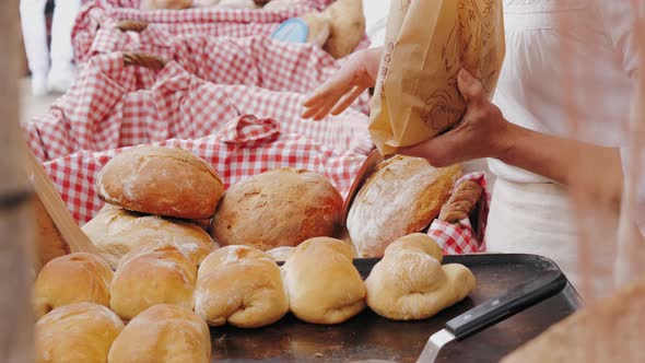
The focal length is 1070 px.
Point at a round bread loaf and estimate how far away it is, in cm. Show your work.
Position in the image: (144, 232)
Opposite edges: (82, 229), (217, 244)
Size in pixels = sqrt((217 - 82)^2 + (244 - 229)^2) = 136 px
Real size ≈ 22.0 cm
Depth = focal length * real size / size in pixels = 1070 * 22.0 / 136 = 173.1 cm
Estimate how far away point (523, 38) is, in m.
1.603
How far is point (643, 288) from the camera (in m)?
0.769
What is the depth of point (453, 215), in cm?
175.1
